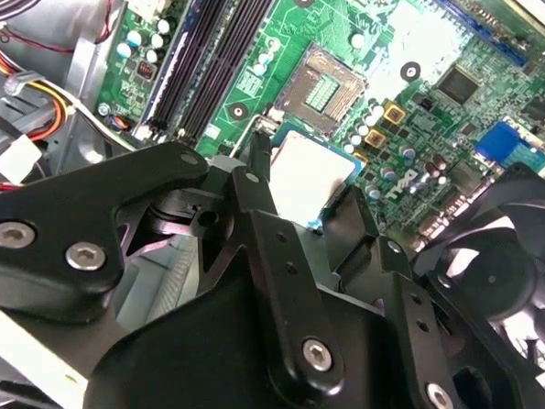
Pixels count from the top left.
**Question:** Which is farther from the spot the photo was taken from, the spot at pixel (295,403) or the spot at pixel (53,65)?
**Answer:** spot at pixel (53,65)

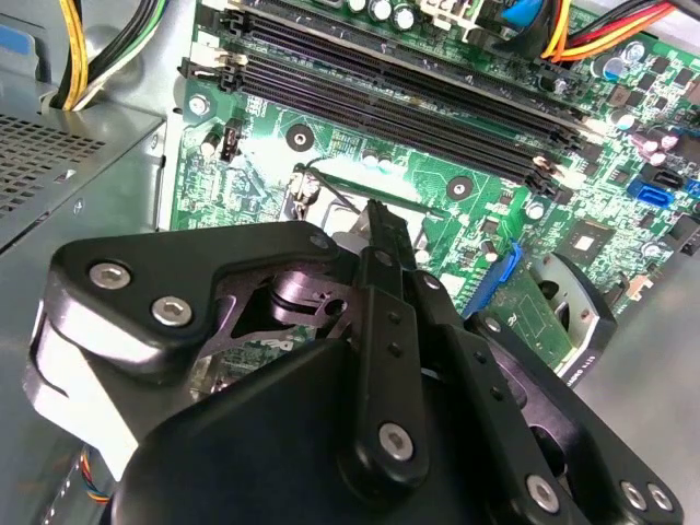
**Question:** Which is farther from the spot the photo was taken from, the spot at pixel (411,499) or the spot at pixel (392,203)?
**Answer:** spot at pixel (392,203)

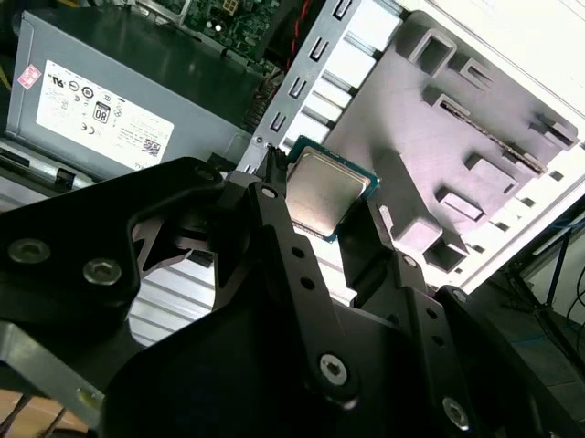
**Question:** Which is farther from the spot the photo was taken from, the spot at pixel (403,274) or the spot at pixel (310,123)?
**Answer:** spot at pixel (310,123)

